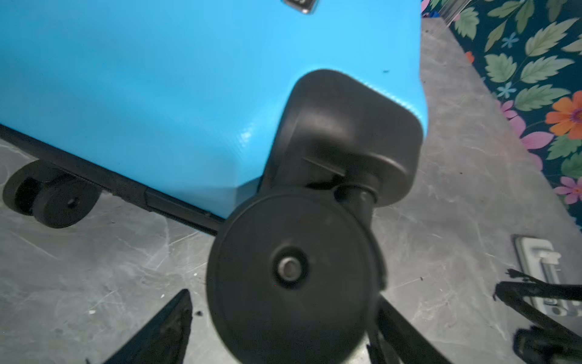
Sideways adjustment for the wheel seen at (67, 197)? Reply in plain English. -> From here, 21.7 centimeters left.
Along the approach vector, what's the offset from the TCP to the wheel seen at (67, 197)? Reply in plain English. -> Roughly 12.0 centimeters ahead of the tips.
